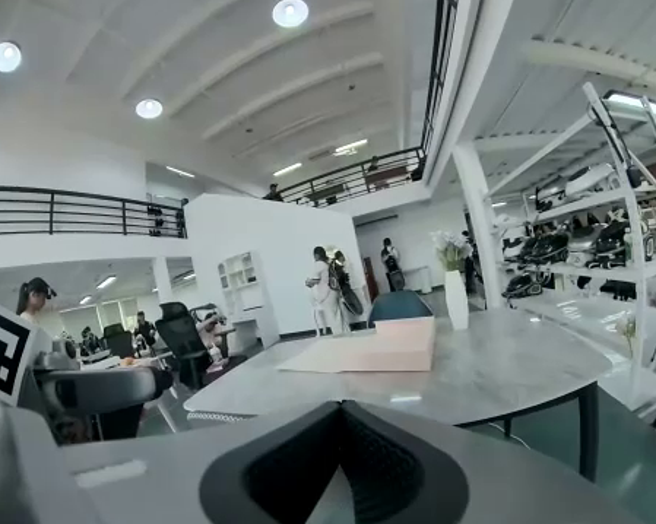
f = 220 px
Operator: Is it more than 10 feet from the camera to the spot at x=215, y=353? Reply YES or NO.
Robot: NO.
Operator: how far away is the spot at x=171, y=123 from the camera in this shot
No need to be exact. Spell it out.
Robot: Eighteen feet.
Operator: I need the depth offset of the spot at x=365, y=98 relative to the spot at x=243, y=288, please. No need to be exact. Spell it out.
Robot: Five feet.
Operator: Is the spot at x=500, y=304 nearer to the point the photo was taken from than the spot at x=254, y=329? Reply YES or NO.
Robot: YES.
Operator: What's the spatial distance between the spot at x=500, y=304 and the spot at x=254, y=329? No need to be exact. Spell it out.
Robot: Fourteen feet.
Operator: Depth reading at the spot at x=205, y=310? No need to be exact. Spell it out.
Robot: Fifteen feet.
